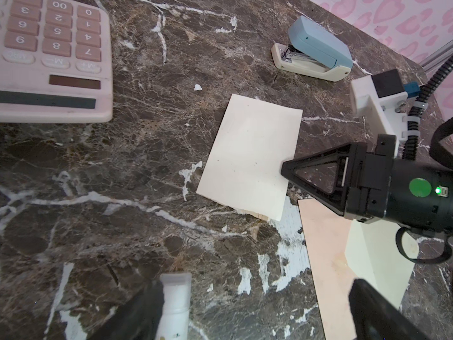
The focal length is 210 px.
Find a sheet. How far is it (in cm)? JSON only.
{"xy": [243, 181], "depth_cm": 24.5}
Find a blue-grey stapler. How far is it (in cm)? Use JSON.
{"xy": [318, 56], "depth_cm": 34.1}
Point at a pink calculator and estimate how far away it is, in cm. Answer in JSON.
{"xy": [36, 40], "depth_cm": 17.5}
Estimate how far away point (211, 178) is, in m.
0.233
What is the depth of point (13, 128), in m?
0.169
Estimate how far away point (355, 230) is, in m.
0.315
